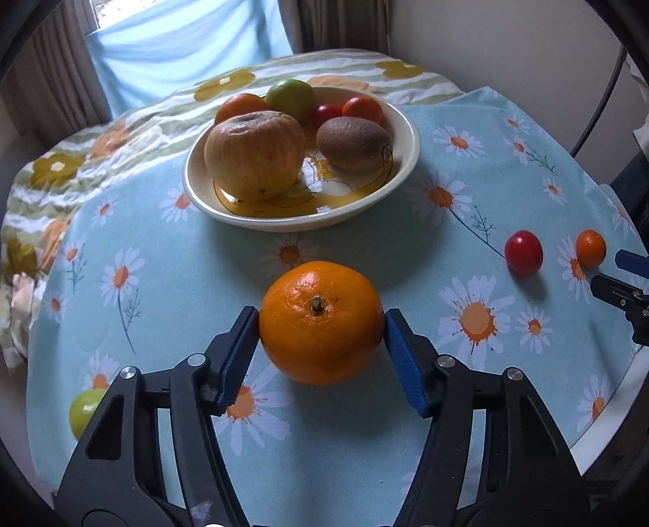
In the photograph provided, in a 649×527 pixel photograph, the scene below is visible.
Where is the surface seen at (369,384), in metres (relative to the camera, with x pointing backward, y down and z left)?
(-0.121, 0.075, -0.025)

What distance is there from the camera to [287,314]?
0.099 metres

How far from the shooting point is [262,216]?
17.8 centimetres

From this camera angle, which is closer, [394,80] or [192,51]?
[394,80]

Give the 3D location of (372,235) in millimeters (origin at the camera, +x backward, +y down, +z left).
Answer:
(-171, -9, -34)

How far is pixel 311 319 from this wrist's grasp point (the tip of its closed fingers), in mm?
36

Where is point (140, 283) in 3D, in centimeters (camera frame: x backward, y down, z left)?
(-16.5, 3.0, 15.0)

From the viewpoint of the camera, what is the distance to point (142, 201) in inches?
8.60

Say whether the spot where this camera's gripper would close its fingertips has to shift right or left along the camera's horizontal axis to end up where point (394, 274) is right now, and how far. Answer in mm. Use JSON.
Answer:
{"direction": "right", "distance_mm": 46}

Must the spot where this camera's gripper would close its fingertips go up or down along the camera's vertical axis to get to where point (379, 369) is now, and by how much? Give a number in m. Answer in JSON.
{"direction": "down", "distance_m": 0.033}

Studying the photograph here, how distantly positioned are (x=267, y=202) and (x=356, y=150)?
0.255 ft

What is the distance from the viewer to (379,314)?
0.347 ft

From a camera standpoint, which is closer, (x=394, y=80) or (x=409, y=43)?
(x=394, y=80)

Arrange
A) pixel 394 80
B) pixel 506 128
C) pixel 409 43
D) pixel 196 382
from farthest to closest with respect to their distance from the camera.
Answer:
1. pixel 409 43
2. pixel 394 80
3. pixel 506 128
4. pixel 196 382

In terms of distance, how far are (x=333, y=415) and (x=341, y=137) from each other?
183mm

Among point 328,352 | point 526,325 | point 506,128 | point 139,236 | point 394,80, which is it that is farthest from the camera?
point 394,80

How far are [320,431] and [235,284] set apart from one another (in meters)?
0.108

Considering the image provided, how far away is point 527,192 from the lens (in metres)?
0.184

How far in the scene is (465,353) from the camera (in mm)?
122

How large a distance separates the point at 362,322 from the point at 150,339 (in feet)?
0.495

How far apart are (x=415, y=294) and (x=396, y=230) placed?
0.049 metres

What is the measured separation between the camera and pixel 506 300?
0.443 ft

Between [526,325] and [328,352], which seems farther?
[526,325]

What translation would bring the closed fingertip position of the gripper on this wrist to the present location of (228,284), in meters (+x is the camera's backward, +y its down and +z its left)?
(-0.029, -0.010, 0.064)

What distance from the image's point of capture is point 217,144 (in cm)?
13.9

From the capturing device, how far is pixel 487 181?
193mm

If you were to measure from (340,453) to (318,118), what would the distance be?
258 mm
